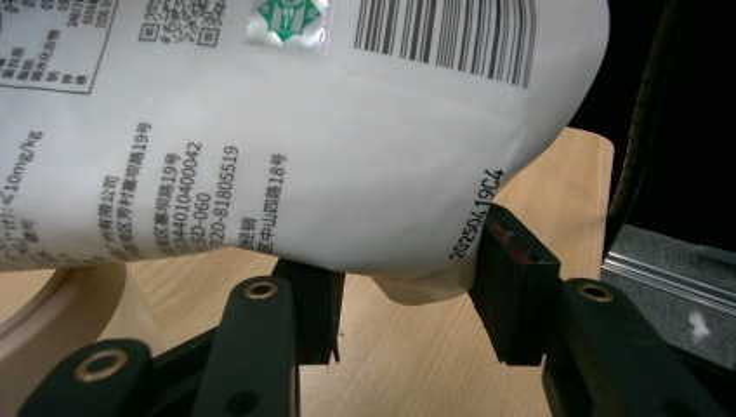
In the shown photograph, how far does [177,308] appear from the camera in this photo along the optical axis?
0.783ft

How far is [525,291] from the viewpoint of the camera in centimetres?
7.3

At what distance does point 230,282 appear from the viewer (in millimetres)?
286

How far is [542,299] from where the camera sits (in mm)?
74

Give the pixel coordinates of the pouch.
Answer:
(297,131)

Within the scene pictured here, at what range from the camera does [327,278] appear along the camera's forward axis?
0.255 feet

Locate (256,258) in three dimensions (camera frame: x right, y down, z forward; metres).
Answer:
(-0.098, 0.043, 0.329)

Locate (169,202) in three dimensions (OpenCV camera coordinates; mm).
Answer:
(-37, -1, 70)

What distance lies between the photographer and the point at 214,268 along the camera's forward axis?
291mm

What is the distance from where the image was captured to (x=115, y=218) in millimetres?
75

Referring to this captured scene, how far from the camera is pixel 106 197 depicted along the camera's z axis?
0.070 meters

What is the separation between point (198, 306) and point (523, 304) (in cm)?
23.0
